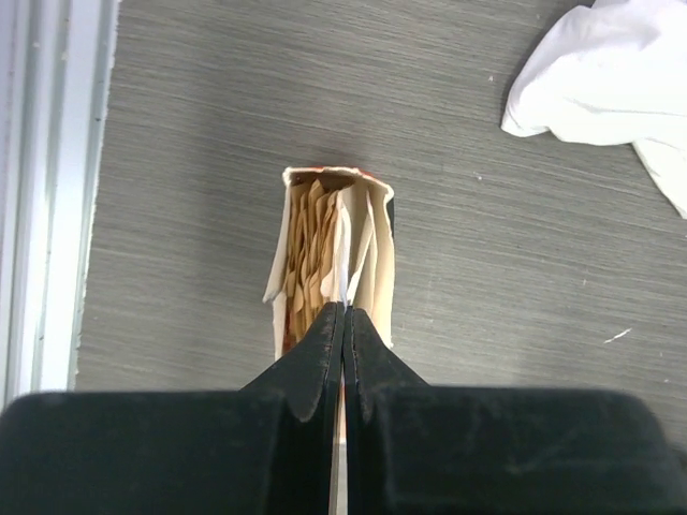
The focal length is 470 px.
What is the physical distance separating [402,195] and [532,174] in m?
0.101

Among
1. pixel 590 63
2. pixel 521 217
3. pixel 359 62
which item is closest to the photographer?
pixel 590 63

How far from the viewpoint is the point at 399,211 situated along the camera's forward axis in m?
0.355

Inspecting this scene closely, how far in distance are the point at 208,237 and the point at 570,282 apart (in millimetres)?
286

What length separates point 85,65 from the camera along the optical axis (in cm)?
34.7

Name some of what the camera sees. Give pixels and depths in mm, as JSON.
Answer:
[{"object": "thin white coffee filter", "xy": [340, 268], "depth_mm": 224}]

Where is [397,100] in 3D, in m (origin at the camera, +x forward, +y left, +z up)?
(0.340, -0.040, 0.115)

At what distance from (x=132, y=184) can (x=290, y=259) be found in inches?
7.07

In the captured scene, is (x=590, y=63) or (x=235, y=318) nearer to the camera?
(x=590, y=63)

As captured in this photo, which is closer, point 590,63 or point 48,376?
point 590,63

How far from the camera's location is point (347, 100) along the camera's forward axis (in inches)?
13.36

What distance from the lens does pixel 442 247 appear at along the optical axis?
1.181 ft

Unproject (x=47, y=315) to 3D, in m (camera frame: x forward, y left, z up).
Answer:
(0.374, 0.239, -0.047)

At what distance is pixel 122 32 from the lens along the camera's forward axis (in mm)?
328

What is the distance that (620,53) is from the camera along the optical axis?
10.98 inches

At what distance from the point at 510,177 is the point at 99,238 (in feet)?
1.039

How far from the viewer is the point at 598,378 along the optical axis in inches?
15.05

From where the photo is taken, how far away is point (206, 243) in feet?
1.167
